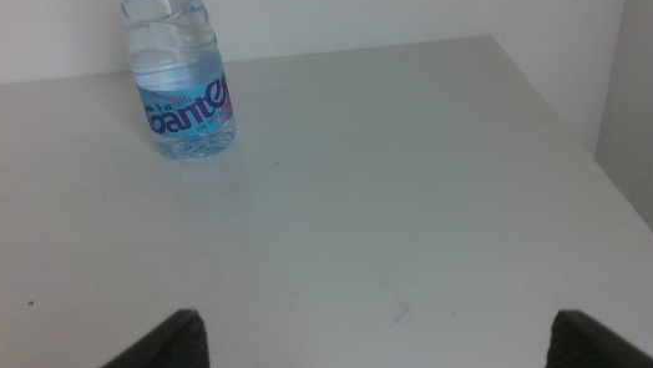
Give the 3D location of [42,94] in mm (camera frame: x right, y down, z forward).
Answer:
(-301, -95, 611)

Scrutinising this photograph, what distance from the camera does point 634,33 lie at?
650 mm

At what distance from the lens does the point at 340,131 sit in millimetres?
491

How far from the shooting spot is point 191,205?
41.1 centimetres

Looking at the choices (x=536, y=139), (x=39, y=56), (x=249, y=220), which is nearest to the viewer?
(x=249, y=220)

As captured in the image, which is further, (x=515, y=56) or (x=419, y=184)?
(x=515, y=56)

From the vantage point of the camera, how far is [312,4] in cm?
61.7

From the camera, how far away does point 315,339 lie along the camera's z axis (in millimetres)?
294

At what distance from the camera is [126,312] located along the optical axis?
32.3 centimetres

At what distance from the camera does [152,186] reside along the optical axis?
0.438 meters

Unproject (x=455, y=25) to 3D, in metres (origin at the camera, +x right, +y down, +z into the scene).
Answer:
(0.148, -0.181, 0.649)

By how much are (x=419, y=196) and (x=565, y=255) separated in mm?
106

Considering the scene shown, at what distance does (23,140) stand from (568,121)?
0.638m

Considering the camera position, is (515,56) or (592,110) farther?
(592,110)

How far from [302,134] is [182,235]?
0.155 meters

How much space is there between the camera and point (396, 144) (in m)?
0.465

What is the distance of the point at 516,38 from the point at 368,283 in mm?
455
